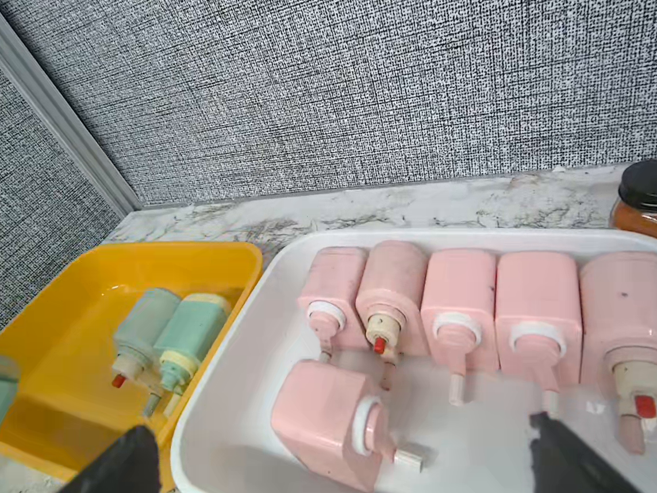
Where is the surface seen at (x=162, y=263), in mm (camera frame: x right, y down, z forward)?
(-231, 20, 549)

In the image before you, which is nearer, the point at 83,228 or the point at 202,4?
the point at 202,4

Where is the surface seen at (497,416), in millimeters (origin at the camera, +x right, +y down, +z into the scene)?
(132, 122, 299)

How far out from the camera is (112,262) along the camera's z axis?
599 mm

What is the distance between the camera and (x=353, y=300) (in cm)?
34.2

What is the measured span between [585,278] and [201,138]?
0.65m

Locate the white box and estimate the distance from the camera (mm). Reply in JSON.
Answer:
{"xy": [217, 433], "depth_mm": 339}

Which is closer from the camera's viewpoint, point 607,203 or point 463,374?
point 463,374

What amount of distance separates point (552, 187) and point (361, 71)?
286mm

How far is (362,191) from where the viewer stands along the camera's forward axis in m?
0.59

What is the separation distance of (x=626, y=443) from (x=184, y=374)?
1.148ft

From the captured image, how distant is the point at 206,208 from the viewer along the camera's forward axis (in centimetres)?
74.1

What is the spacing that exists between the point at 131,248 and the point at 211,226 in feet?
0.48

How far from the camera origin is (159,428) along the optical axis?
0.42m

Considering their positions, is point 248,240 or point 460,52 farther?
point 248,240

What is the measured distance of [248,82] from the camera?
0.61 m

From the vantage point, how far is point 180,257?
0.53m

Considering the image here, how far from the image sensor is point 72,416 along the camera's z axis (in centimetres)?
47.8
